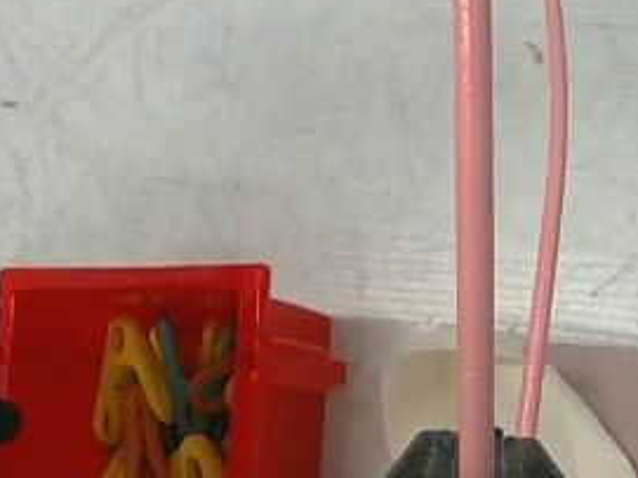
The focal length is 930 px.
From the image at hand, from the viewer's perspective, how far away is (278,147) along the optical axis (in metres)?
0.441

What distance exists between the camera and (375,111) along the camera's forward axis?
0.423 metres

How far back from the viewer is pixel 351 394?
400 mm

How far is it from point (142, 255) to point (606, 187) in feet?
0.729

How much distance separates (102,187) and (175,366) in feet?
0.394

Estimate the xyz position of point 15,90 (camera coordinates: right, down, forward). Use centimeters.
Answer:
(-15.3, -7.5, 51.8)

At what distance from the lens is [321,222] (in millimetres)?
424

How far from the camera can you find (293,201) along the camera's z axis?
0.432m

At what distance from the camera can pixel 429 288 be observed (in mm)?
394

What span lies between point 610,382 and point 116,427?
0.694 ft

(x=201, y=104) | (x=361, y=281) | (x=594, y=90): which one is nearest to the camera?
(x=594, y=90)

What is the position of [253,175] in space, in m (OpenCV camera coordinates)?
(-0.029, -0.029, 0.444)

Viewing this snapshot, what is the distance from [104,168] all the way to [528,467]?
15.50 inches

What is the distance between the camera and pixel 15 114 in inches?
20.29

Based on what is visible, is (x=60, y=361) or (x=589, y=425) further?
(x=60, y=361)

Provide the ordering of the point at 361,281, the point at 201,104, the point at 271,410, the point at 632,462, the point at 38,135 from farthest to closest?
the point at 38,135 > the point at 201,104 > the point at 361,281 > the point at 271,410 > the point at 632,462

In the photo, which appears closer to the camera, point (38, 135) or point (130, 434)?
point (130, 434)

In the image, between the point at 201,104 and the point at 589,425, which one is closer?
the point at 589,425

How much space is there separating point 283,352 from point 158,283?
0.174ft

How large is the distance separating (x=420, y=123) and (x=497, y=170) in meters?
0.043

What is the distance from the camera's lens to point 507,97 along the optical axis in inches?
15.58

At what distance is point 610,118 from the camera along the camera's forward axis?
1.226 ft

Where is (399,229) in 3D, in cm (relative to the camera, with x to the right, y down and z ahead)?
(3.5, -0.4, 40.6)
